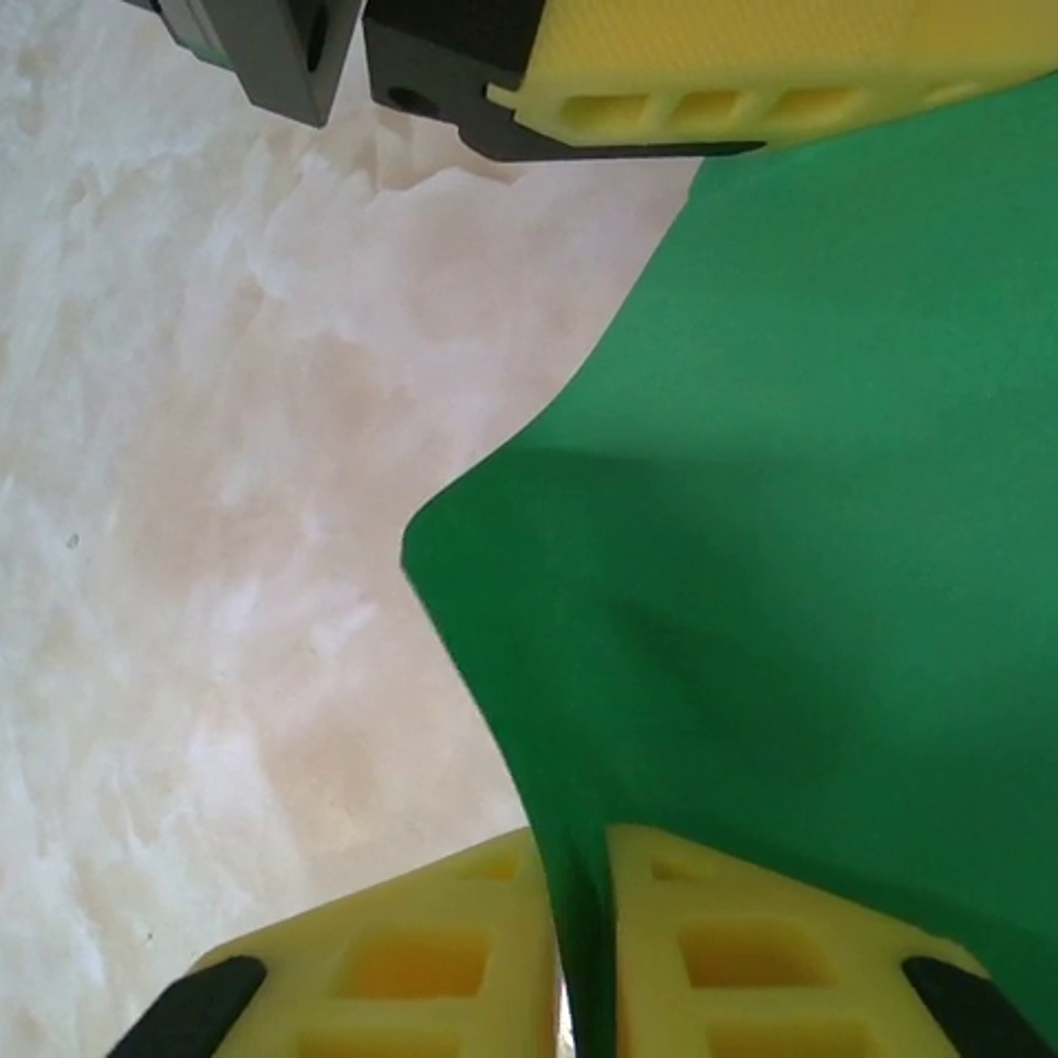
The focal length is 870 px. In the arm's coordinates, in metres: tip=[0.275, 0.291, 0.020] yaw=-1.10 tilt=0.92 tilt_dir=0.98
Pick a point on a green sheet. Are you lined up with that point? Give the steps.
Green sheet: pixel (873, 583)
Spot straight below the gripper: (639, 862)
Offset right in the picture ≈ 0.031 m
Offset up in the picture ≈ 0.028 m
Picture right, in the arm's axes = (cos(yaw), sin(yaw)) = (cos(-1.10), sin(-1.10)) = (0.454, -0.891)
Picture up, in the arm's axes = (-sin(yaw), cos(yaw)) = (0.891, 0.454)
Move = offset right × picture right + offset up × picture up = 0.031 × (0.454, -0.891) + 0.028 × (0.891, 0.454) = (0.039, -0.015) m
Goal = tip + move = (0.275, 0.291) + (0.039, -0.015) = (0.314, 0.276) m
Distance to move = √(0.039² + (-0.015)²) = 0.042 m
Lined up (within 0.02 m)? 0.042 ≥ 0.02, so no
